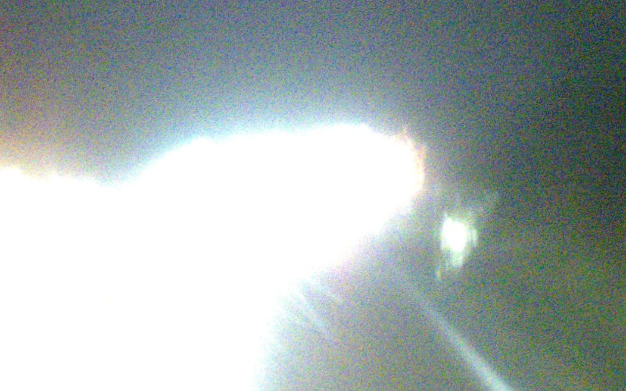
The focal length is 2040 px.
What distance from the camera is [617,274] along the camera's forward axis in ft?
116

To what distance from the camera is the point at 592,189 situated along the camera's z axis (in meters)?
39.9

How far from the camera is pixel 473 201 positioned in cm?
3528

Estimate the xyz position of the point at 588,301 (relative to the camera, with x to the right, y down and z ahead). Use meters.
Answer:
(3.97, 1.52, 29.40)

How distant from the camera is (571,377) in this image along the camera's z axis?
16.4 metres

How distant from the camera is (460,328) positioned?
70.4ft

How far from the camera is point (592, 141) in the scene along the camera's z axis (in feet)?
131

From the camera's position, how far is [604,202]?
3985 cm

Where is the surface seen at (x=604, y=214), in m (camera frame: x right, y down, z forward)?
(5.61, 0.37, 39.17)

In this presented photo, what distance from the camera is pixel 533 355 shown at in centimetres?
1898

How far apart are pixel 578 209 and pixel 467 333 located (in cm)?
1941

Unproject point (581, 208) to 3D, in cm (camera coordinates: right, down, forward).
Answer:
(528, 26, 4017)

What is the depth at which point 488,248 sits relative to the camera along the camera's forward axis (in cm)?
3531
